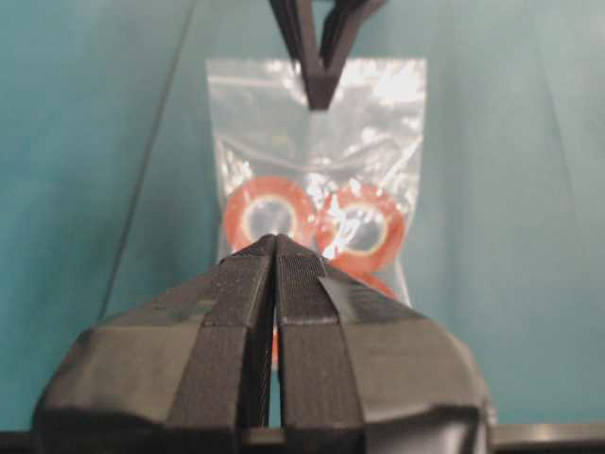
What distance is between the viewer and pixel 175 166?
43.1cm

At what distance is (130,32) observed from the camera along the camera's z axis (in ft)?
1.724

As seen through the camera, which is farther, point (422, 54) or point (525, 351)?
point (422, 54)

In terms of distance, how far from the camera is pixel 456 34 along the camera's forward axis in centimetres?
53.8

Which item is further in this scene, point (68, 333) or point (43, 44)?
point (43, 44)

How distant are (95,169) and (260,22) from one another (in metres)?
0.213

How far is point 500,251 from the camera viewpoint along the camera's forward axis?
39.5 cm

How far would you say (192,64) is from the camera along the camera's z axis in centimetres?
50.1

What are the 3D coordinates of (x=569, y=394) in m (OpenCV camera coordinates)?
(0.156, 0.097, 0.337)

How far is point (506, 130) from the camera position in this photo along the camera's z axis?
465 millimetres

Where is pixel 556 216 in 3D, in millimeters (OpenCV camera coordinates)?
(183, -5, 415)

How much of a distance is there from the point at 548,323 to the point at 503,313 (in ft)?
0.090

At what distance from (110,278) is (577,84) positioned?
40.4cm

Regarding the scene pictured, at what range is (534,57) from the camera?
0.523m

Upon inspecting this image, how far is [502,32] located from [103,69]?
0.352m

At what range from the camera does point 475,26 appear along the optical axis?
547mm

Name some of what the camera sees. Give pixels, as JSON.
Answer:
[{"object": "bag", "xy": [318, 181]}]
